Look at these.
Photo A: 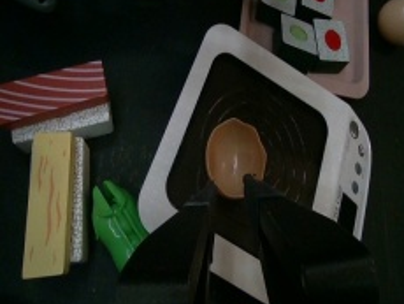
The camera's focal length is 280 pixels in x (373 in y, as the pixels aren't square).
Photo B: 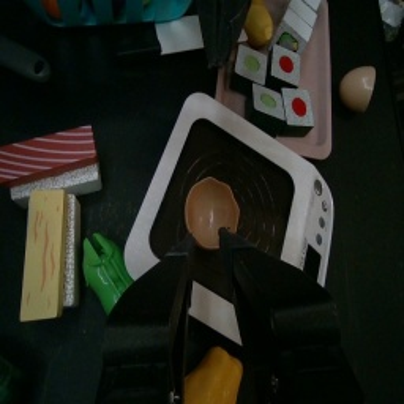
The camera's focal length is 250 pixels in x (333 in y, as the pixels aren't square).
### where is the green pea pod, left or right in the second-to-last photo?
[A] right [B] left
[B]

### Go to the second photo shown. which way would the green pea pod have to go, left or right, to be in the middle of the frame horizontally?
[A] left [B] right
[B]

